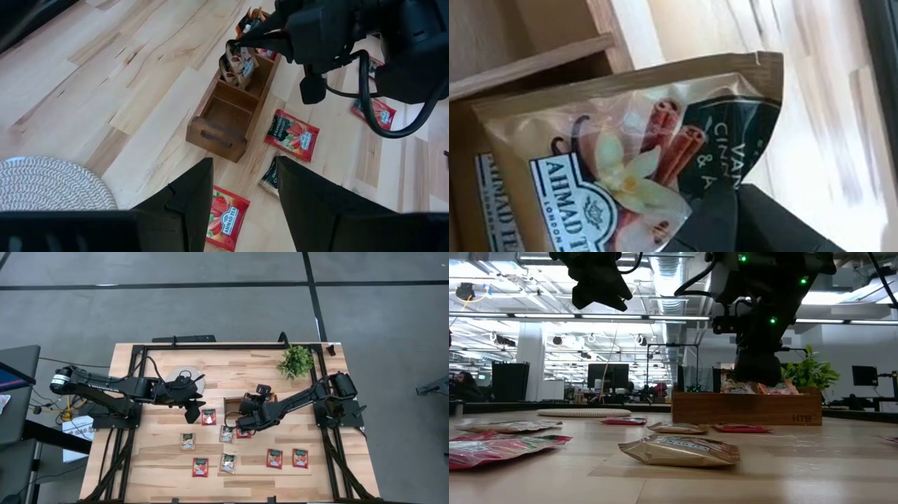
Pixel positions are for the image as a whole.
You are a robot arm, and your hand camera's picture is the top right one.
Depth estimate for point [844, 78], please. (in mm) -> Point [844, 78] sits about 329 millimetres away.
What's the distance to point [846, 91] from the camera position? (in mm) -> 329 millimetres or so.
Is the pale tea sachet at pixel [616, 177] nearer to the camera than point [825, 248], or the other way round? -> It's point [825, 248].
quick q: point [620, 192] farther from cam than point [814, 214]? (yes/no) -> no
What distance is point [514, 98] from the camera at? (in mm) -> 110 millimetres.
